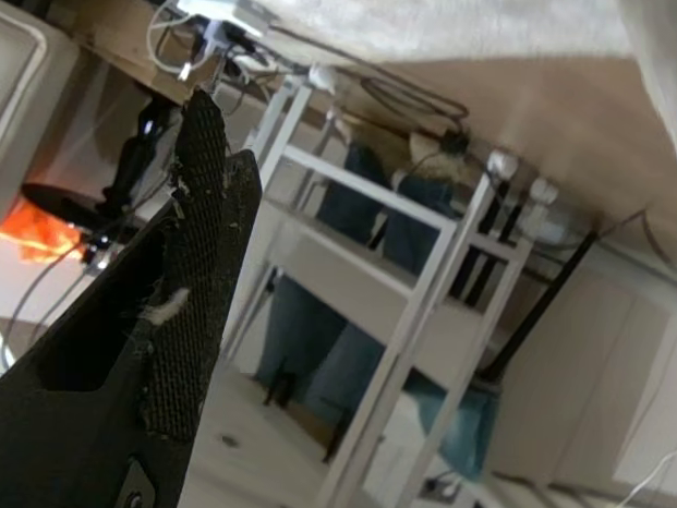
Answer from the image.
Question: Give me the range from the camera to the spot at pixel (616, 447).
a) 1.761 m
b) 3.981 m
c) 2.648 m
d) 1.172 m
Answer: c

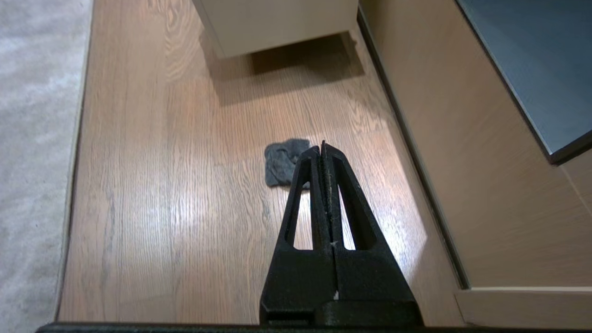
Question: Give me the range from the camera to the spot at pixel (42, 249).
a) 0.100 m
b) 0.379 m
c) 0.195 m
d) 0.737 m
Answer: d

